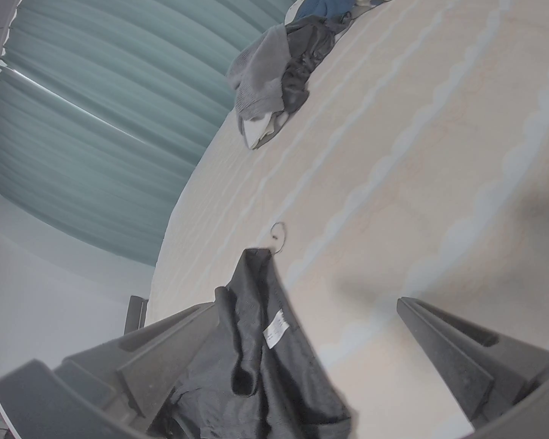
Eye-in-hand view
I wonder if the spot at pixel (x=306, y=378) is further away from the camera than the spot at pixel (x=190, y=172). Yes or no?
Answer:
no
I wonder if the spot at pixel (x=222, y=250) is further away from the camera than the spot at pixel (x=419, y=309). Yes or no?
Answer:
yes
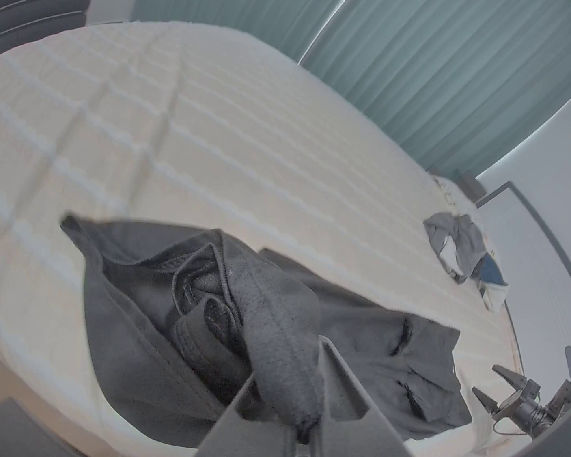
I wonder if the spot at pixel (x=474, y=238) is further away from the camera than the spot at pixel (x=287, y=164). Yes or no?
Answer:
yes
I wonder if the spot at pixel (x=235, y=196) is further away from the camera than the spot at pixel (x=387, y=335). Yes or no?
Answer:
yes
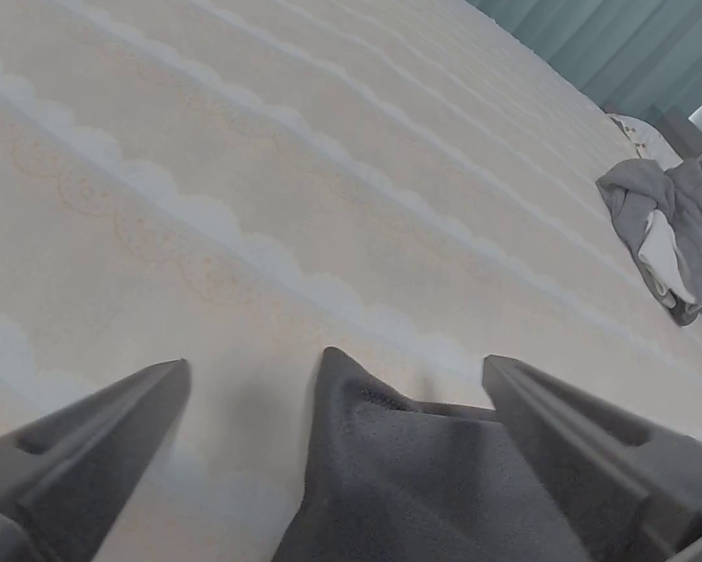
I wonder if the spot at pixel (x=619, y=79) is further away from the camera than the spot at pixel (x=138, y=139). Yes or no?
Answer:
yes
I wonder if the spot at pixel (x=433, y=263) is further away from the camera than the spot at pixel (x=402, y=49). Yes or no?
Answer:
no
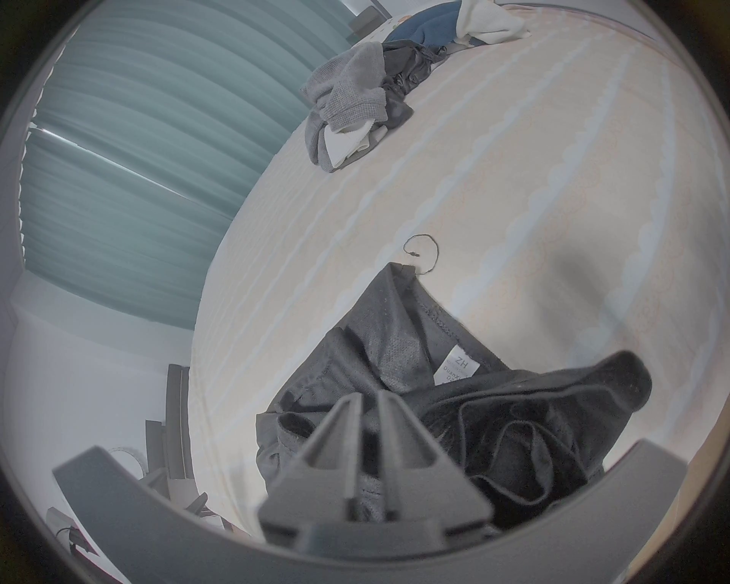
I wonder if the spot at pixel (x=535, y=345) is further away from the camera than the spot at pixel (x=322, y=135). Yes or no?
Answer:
no
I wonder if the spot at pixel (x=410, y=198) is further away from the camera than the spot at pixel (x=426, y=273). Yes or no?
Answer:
yes
